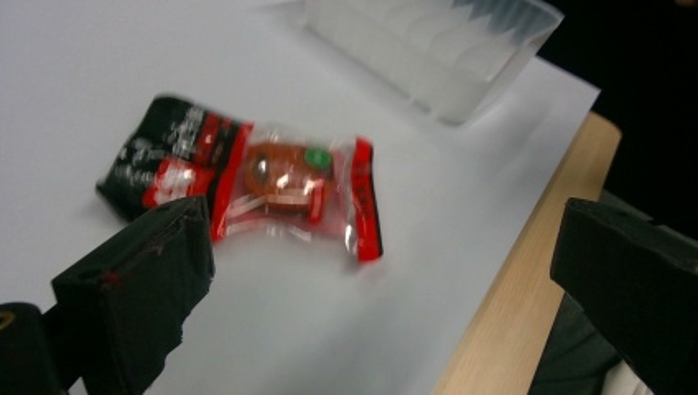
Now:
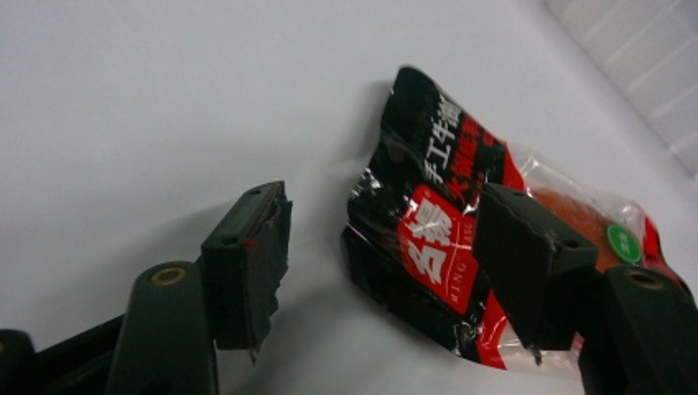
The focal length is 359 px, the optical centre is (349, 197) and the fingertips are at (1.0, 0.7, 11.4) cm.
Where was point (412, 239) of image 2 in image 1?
[161, 192]
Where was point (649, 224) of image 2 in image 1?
[360, 145]
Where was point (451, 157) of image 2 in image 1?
[196, 138]
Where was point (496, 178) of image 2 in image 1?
[227, 147]
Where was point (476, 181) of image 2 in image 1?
[216, 149]
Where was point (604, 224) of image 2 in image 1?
[304, 153]
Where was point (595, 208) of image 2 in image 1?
[304, 146]
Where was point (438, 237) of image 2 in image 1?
[182, 185]
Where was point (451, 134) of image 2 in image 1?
[195, 127]
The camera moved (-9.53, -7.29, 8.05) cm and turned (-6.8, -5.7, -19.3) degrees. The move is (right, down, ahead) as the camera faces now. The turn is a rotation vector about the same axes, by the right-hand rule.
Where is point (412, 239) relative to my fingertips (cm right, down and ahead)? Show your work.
Match in image 1: (161, 192)
Lens distortion: small
Corrected for the turn = (161, 192) rotated by (6.8, 5.7, 19.3) degrees = (220, 96)
Parallax in x = 220 - 412 = -192 px
Pixels from centre = 220 - 349 = -129 px
Depth = (focal length * move right - pixels from centre * move ahead) / parallax = (359 * (-9.53) - (-129) * 8.05) / (-192) = (-3421.27 - (-1038.45)) / (-192) = -2382.82 / (-192) = 12.4 cm
Right of the camera = (x - centre x) * depth / focal length = (412 - 349) * 12.4 / 359 = 2.2 cm
Down from the camera = (y - centre y) * depth / focal length = (239 - 197) * 12.4 / 359 = 1.5 cm
Offset = (right, down, depth) - fingertips = (2.2, 1.5, 12.4) - (1.0, 0.7, 11.4) = (1.2, 0.8, 1.0) cm
Between the fingers? maybe
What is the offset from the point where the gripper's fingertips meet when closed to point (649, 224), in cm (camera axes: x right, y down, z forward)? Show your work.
Match in image 1: (360, 145)
Lens distortion: small
Corrected for the turn = (360, 145) rotated by (6.8, 5.7, 19.3) degrees = (421, 113)
Parallax in x = 421 - 649 = -228 px
Pixels from centre = 421 - 349 = 72 px
Depth = (focal length * move right - pixels from centre * move ahead) / parallax = (359 * (-9.53) - 72 * 8.05) / (-228) = (-3421.27 - 579.6) / (-228) = -4000.87 / (-228) = 17.5 cm
Right of the camera ≈ 14.8 cm
Down from the camera ≈ 1.3 cm
Offset = (right, down, depth) - fingertips = (14.8, 1.3, 17.5) - (1.0, 0.7, 11.4) = (13.8, 0.6, 6.1) cm
Between the fingers? no
